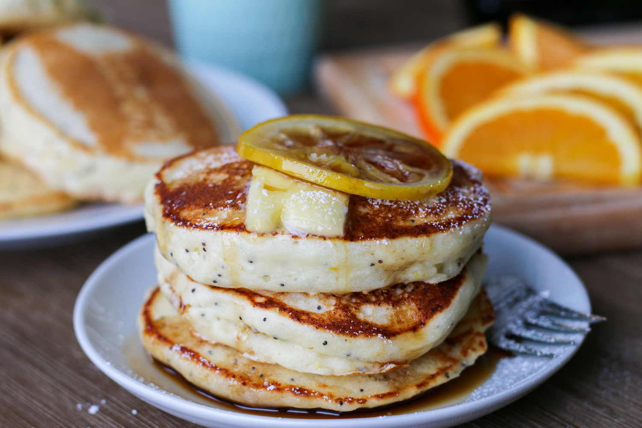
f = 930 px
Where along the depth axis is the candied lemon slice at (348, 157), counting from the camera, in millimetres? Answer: about 262 millimetres
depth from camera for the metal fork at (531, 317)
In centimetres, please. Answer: about 29.4 centimetres
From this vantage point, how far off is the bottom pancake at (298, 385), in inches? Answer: about 10.2 inches
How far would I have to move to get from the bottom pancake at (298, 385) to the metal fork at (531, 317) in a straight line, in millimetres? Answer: about 83 millimetres
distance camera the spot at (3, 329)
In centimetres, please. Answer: about 32.3 centimetres
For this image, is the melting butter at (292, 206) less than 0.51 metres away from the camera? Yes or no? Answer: yes
